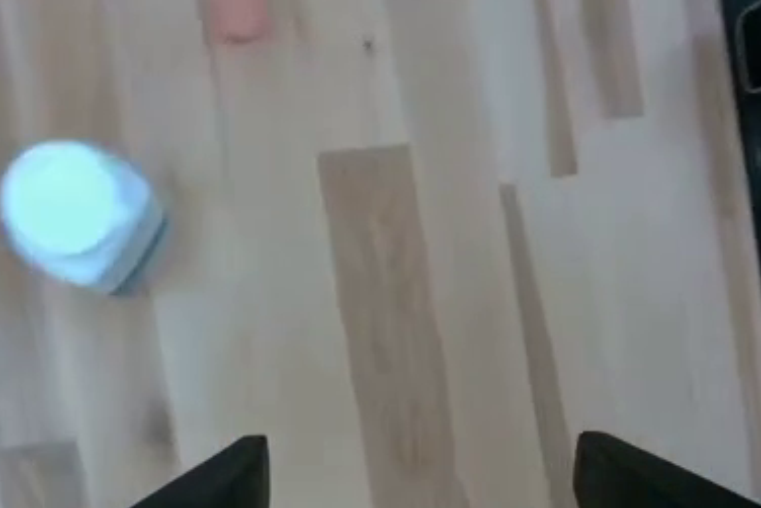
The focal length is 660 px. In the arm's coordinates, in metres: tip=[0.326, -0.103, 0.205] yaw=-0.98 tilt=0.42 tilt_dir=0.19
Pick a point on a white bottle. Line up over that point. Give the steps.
White bottle: pixel (83, 215)
Spot straight below the gripper: (311, 406)
Error right in the image ≈ -0.084 m
Error up in the image ≈ 0.069 m
Image right, in the arm's axes = (cos(yaw), sin(yaw)) = (cos(-0.98), sin(-0.98)) = (0.557, -0.830)
Image up, in the arm's axes = (-sin(yaw), cos(yaw)) = (0.830, 0.557)
Move = error right · image right + error up · image up = -0.084 · (0.557, -0.830) + 0.069 · (0.830, 0.557) = (0.010, 0.108) m
New position = tip + move = (0.326, -0.103) + (0.010, 0.108) = (0.336, 0.005) m
Distance to move = √(0.010² + 0.108²) = 0.108 m
Lined up before the move (within 0.02 m)? 0.108 ≥ 0.02, so no
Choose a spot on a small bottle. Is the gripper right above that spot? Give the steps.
Small bottle: pixel (241, 27)
Spot straight below the gripper: (311, 406)
Error right in the image ≈ -0.033 m
Error up in the image ≈ 0.181 m
Image right, in the arm's axes = (cos(yaw), sin(yaw)) = (cos(-0.98), sin(-0.98)) = (0.557, -0.830)
Image up, in the arm's axes = (-sin(yaw), cos(yaw)) = (0.830, 0.557)
Move = error right · image right + error up · image up = -0.033 · (0.557, -0.830) + 0.181 · (0.830, 0.557) = (0.132, 0.128) m
New position = tip + move = (0.326, -0.103) + (0.132, 0.128) = (0.458, 0.025) m
Distance to move = √(0.132² + 0.128²) = 0.184 m
Lined up (within 0.02 m)? 0.184 ≥ 0.02, so no
